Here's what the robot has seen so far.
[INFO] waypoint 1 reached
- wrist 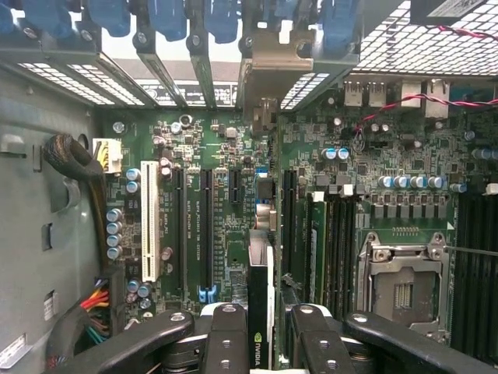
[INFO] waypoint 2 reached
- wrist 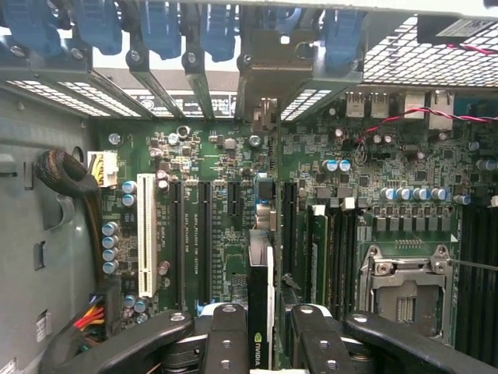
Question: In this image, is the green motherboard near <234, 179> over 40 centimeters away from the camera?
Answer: no

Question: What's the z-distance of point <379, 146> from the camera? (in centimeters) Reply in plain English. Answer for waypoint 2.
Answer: Along the camera's viewing axis, point <379, 146> is 22.8 centimeters out.

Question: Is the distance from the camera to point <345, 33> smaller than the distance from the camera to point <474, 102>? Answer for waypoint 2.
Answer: yes

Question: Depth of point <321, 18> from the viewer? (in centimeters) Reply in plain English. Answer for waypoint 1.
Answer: Point <321, 18> appears at a camera distance of 11.2 centimeters.

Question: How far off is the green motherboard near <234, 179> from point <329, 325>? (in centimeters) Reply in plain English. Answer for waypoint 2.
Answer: distance from point <329, 325> to the green motherboard near <234, 179> is roughly 14.3 centimeters

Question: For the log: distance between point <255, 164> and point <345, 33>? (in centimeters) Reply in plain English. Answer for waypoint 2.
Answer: The distance of point <255, 164> from point <345, 33> is about 13.2 centimeters.

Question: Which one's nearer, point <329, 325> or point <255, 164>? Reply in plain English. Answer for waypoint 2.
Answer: Comparing point <329, 325> with point <255, 164>, the nearer to the camera is point <329, 325>.

